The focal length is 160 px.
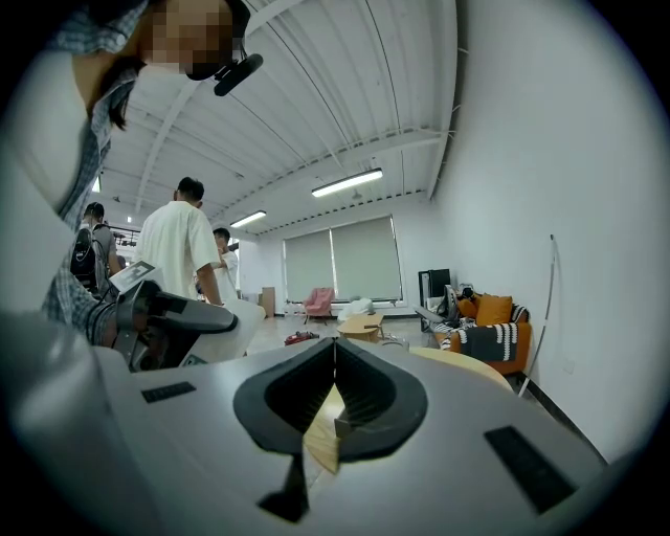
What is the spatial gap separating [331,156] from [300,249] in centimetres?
310.6

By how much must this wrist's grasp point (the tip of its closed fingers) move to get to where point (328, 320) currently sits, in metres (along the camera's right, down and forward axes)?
(-0.205, 1.443, 3.831)

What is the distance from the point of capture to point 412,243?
137.72 inches

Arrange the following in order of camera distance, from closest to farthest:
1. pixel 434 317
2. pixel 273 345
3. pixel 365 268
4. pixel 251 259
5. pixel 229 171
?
pixel 434 317, pixel 229 171, pixel 273 345, pixel 365 268, pixel 251 259

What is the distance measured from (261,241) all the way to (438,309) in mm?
5639

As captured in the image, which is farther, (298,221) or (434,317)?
(298,221)

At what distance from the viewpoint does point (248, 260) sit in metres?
5.717

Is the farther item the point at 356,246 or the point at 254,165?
the point at 356,246

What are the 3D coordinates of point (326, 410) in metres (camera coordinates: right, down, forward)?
(-0.027, 0.384, 0.322)

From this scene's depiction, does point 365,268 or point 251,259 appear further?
point 251,259

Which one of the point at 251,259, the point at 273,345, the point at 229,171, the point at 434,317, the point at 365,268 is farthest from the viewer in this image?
the point at 251,259

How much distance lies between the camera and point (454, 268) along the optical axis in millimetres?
2600

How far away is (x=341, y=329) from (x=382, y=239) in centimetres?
274.3

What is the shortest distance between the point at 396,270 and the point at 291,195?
3000mm

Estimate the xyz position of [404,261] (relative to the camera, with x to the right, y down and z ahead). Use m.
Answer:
(1.608, -0.038, 3.573)

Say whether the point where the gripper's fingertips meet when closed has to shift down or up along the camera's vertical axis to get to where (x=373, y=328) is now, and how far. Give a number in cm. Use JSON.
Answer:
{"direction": "down", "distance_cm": 72.2}

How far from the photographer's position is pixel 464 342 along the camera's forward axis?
2.914 ft

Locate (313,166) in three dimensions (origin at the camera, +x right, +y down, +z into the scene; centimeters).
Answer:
(-36.4, -152.6, 229.0)

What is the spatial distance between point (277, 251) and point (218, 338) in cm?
524.2

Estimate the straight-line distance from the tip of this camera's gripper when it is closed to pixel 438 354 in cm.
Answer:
66.0

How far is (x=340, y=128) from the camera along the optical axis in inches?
66.43

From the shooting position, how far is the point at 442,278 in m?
2.577

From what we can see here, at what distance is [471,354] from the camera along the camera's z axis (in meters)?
0.813

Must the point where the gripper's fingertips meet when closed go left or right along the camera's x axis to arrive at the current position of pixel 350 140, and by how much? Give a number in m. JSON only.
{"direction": "right", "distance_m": 0.201}

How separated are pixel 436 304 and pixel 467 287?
0.875 meters

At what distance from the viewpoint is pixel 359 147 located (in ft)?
6.504

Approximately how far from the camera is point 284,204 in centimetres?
359.8
